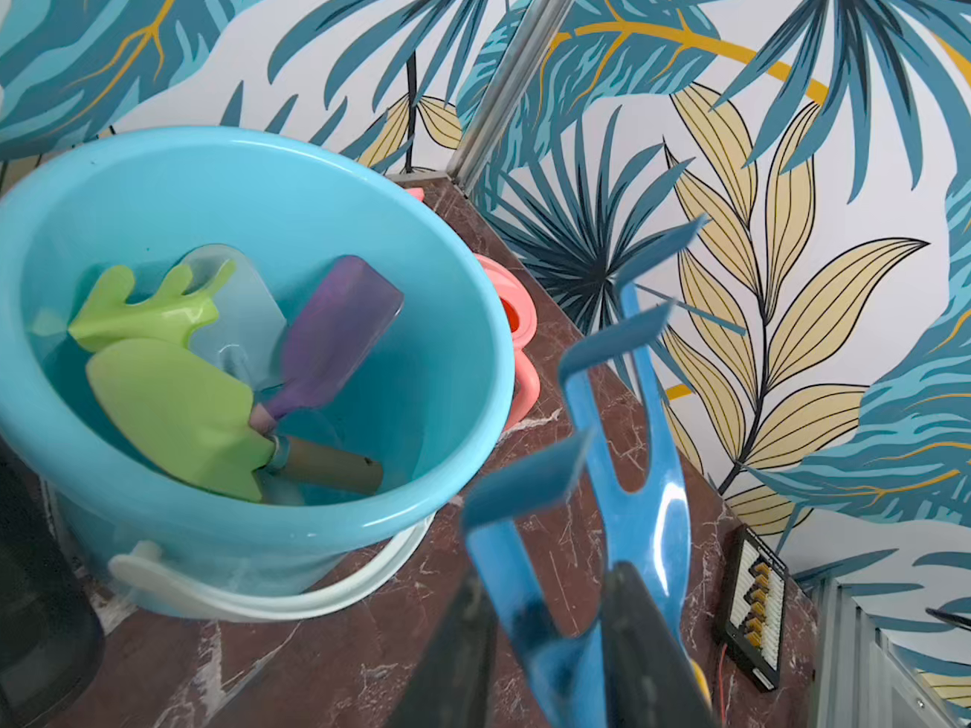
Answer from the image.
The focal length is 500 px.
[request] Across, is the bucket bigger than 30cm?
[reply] No.
